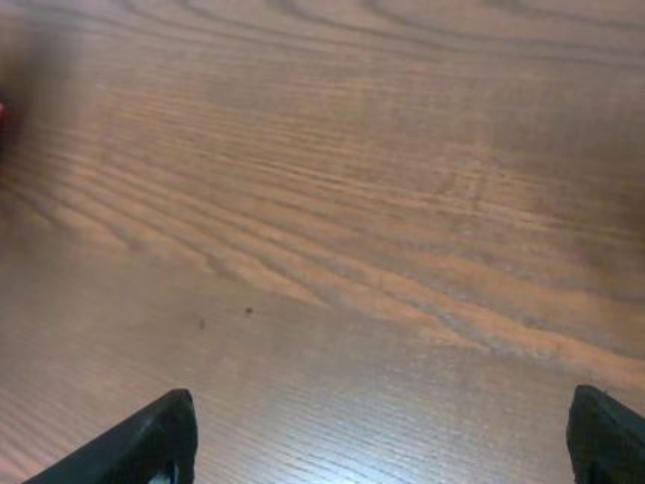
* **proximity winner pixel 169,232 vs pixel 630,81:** pixel 630,81
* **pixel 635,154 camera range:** 27 cm
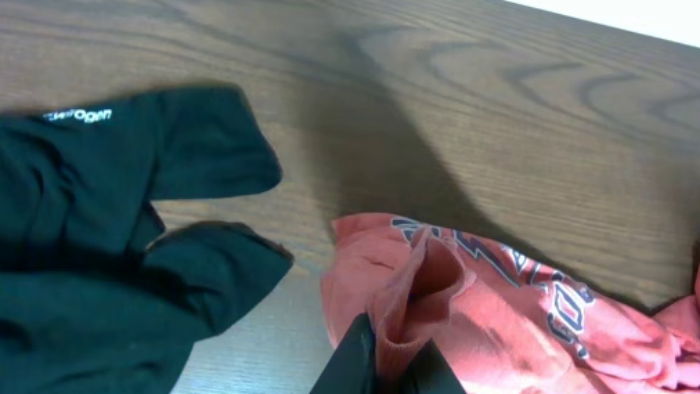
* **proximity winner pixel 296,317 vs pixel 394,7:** pixel 296,317
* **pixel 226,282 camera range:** 41 cm
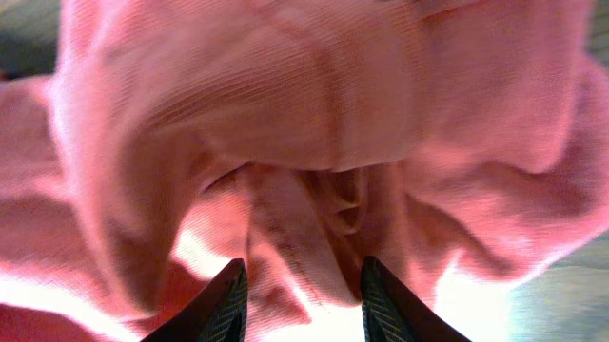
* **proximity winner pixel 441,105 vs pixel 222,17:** pixel 222,17
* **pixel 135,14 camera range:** 8 cm
